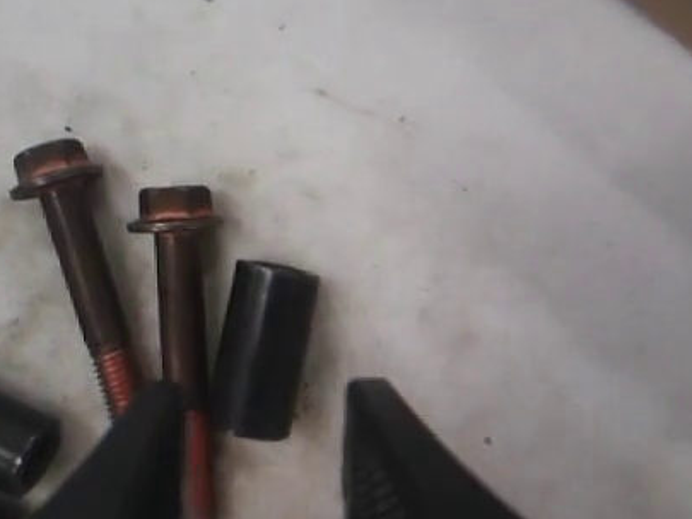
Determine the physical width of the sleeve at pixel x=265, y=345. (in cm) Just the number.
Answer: 1.7
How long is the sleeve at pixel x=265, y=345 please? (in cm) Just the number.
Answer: 3.5
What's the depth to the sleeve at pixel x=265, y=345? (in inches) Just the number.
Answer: 6.6
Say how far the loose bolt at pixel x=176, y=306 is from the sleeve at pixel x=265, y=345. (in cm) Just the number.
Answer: 2.2
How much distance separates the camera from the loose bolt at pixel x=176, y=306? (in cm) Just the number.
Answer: 17.7
